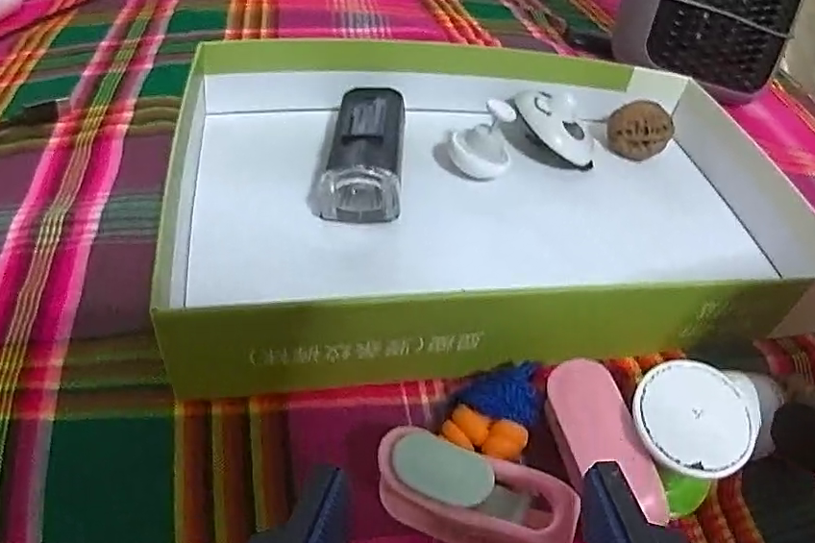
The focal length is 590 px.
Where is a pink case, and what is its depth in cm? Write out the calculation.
Position in the image: (590, 417)
Endpoints: (566, 466), (636, 433)
Size in pixels = √((636 − 566)² + (466 − 433)²) = 77 px
Real size ≈ 1.9 cm
Distance = focal length × real size / size in pixels = 590 × 1.9 / 77 = 14.6 cm
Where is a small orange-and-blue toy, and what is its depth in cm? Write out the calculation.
Position in the image: (494, 412)
Endpoints: (462, 390), (535, 421)
Size in pixels = √((535 − 462)² + (421 − 390)²) = 79 px
Real size ≈ 2.0 cm
Distance = focal length × real size / size in pixels = 590 × 2.0 / 79 = 14.9 cm
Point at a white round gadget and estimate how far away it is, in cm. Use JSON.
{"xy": [548, 113], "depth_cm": 23.4}
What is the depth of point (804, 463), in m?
0.142
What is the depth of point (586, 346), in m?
0.170
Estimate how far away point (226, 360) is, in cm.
13.4
